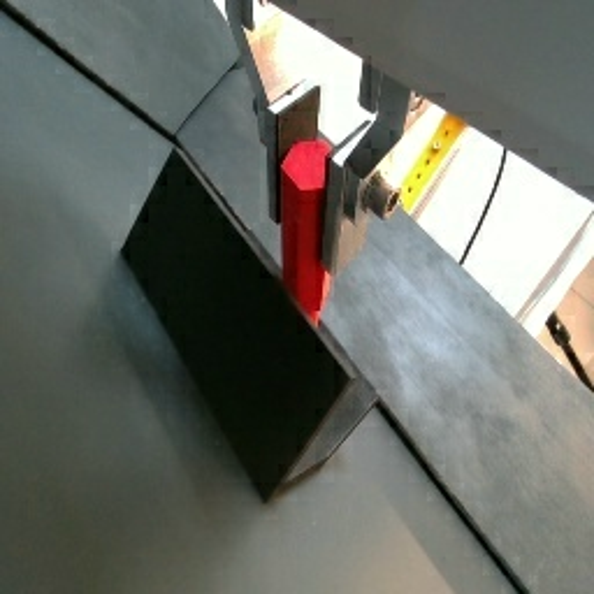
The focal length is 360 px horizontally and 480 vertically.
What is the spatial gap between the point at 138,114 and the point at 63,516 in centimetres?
44.4

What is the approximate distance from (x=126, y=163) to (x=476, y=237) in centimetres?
46.4

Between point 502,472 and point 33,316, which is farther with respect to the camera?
point 502,472

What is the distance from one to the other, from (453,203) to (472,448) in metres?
0.299

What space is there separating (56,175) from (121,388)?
0.388 ft

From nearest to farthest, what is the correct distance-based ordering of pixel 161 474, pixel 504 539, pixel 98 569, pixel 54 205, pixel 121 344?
pixel 98 569 < pixel 161 474 < pixel 121 344 < pixel 54 205 < pixel 504 539

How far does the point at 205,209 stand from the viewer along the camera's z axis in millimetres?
160

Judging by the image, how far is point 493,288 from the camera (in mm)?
490

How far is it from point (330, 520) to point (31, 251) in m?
0.144

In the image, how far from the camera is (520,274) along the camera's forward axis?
474mm

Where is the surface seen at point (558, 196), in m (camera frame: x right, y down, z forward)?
(0.355, -0.103, 0.477)

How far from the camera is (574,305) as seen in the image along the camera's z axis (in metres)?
1.933

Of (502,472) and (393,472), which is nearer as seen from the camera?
(393,472)

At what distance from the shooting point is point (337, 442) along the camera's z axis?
0.187 metres

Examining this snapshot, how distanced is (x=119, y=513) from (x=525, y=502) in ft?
1.142

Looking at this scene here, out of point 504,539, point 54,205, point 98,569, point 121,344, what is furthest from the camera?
point 504,539

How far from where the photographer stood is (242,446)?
0.460 feet

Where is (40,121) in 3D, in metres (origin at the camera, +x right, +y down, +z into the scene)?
(-0.152, -0.081, 0.219)

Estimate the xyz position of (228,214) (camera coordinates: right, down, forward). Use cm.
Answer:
(-2.7, -2.8, 15.7)

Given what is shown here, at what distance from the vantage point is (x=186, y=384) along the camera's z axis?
148 mm

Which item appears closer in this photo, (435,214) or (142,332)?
(142,332)

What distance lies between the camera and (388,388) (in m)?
0.353

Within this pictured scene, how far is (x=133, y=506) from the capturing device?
94 mm
